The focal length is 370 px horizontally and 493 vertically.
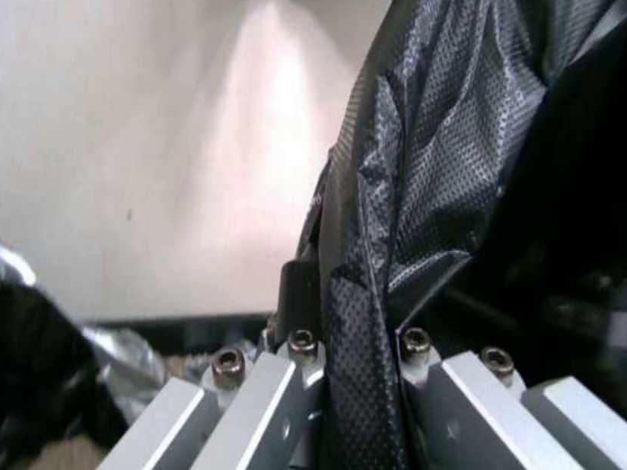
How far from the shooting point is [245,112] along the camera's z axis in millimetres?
418

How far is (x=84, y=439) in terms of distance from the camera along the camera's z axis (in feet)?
1.344

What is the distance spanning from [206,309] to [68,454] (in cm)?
19.6

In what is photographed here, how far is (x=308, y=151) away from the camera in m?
0.457

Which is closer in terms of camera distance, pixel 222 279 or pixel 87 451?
pixel 87 451

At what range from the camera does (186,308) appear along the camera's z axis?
1.636 ft

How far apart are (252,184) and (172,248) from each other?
117 millimetres

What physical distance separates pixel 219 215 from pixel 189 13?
173mm

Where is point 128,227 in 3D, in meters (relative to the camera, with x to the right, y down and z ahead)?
(-0.220, -0.006, 0.436)

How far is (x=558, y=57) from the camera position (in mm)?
126

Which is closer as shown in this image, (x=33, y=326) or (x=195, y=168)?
(x=33, y=326)

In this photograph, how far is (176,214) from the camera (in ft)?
1.458

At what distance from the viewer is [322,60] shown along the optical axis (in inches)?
16.48

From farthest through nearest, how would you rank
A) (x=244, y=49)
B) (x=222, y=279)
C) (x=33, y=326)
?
1. (x=222, y=279)
2. (x=244, y=49)
3. (x=33, y=326)

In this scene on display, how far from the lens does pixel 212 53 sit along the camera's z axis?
0.387 meters

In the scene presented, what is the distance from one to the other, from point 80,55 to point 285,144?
0.219m

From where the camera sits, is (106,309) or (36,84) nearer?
(36,84)

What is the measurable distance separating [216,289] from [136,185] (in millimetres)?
144

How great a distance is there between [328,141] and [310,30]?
9.9 centimetres

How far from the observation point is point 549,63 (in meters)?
0.126

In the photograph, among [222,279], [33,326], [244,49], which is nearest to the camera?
[33,326]

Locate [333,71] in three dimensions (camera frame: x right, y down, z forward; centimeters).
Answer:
(2.2, -13.9, 42.6)

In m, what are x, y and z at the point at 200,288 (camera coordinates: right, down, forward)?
(-0.151, 0.054, 0.493)
